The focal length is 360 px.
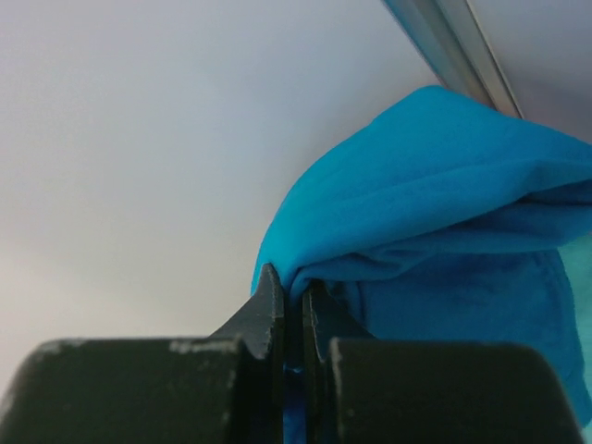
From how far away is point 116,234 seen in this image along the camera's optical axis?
274 mm

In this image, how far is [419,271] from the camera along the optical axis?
170mm

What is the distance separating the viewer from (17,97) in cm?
17.3

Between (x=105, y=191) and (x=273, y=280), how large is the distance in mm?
173

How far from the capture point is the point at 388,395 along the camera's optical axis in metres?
0.031

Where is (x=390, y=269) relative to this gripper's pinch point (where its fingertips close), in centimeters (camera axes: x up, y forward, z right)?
(0.1, 0.5, 4.0)

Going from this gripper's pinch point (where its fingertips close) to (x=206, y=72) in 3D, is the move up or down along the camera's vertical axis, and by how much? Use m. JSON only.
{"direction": "up", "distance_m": 0.104}

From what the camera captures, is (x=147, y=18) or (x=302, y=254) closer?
(x=302, y=254)

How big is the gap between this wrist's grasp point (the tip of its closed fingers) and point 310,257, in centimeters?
2.8

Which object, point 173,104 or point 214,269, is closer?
point 173,104

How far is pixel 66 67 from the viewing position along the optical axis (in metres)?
0.171

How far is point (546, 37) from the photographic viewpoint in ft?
0.656

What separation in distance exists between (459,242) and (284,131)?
0.466 feet

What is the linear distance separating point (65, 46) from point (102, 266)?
0.616 ft

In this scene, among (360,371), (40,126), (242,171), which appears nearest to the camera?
(360,371)

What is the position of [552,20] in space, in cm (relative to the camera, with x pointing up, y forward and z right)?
(10.8, 18.9, 13.4)

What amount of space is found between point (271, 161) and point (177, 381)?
9.79 inches

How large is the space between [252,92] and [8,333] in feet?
1.033

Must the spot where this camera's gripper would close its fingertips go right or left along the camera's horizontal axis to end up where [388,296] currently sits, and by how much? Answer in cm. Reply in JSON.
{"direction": "right", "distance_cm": 4.1}

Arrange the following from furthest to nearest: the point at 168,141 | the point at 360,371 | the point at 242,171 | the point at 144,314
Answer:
the point at 144,314 > the point at 242,171 > the point at 168,141 > the point at 360,371

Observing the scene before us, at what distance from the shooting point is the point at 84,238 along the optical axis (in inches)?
10.46

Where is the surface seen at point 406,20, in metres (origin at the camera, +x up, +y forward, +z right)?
(0.116, 0.202, 0.060)

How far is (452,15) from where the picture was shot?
19.5 cm

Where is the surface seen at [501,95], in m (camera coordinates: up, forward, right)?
(0.094, 0.260, 0.147)

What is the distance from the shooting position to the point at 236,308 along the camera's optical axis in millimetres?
463

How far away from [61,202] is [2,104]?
7.3cm

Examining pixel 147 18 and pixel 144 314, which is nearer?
pixel 147 18
